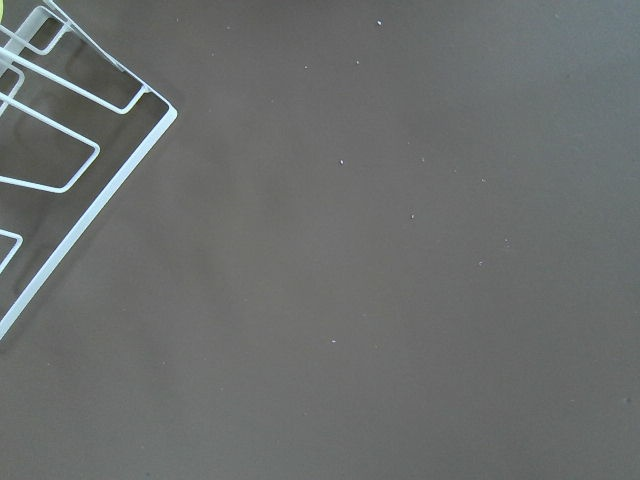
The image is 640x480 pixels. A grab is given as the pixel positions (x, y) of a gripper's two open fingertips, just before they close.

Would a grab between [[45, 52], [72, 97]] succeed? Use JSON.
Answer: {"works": true}

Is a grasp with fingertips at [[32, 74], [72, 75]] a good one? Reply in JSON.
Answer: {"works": true}

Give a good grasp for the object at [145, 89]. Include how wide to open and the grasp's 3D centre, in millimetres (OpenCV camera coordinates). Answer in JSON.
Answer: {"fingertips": [[39, 99], [69, 63]], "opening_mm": 28, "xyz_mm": [-162, -98, 282]}

